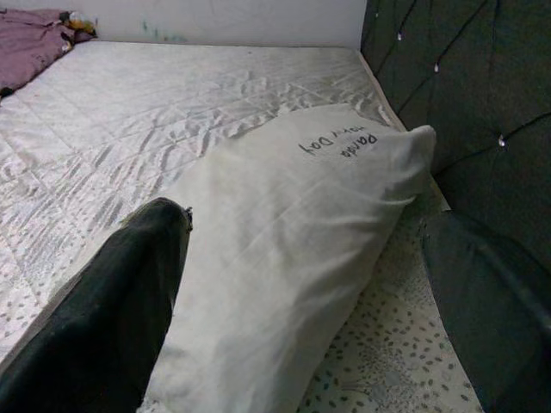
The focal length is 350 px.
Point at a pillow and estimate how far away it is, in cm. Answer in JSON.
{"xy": [299, 200], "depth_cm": 45.2}
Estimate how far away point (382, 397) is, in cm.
43.2
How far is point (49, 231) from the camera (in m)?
0.627
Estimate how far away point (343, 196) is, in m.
0.474
